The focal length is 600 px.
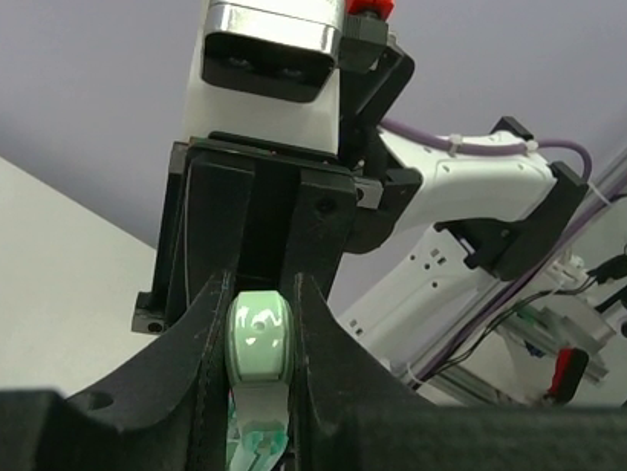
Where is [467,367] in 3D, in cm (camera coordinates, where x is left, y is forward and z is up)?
(-30.0, 118.6, -25.8)

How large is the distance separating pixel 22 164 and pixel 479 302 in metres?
0.695

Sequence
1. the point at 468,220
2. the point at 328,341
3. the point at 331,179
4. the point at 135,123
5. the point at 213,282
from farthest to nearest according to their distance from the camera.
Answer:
the point at 135,123 → the point at 468,220 → the point at 331,179 → the point at 213,282 → the point at 328,341

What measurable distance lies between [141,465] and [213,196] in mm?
144

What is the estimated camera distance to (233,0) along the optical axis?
0.566 ft

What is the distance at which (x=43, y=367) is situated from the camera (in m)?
0.601

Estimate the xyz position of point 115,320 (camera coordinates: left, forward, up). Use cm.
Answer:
(23.8, 70.9, -10.1)

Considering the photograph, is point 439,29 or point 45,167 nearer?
point 439,29

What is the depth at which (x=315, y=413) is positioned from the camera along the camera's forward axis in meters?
0.070

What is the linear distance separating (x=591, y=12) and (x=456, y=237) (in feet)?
1.178

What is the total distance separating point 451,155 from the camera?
16.93 inches

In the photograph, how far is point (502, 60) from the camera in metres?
0.730

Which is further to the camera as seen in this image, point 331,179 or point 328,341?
point 331,179

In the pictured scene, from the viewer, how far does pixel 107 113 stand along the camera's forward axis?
2.641 feet

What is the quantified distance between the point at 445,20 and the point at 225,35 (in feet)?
1.976

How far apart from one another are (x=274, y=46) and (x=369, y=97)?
11.7 centimetres

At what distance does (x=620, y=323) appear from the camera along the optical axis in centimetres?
90.1

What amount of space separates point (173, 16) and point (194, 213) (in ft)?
2.044

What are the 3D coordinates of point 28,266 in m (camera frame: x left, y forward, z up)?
(0.333, 0.684, -0.037)

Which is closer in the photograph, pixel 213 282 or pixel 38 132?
pixel 213 282

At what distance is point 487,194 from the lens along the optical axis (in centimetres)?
45.1

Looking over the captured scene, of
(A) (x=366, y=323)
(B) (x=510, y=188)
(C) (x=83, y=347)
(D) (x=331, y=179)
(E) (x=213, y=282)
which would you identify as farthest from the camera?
(C) (x=83, y=347)

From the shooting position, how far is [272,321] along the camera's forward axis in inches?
4.73
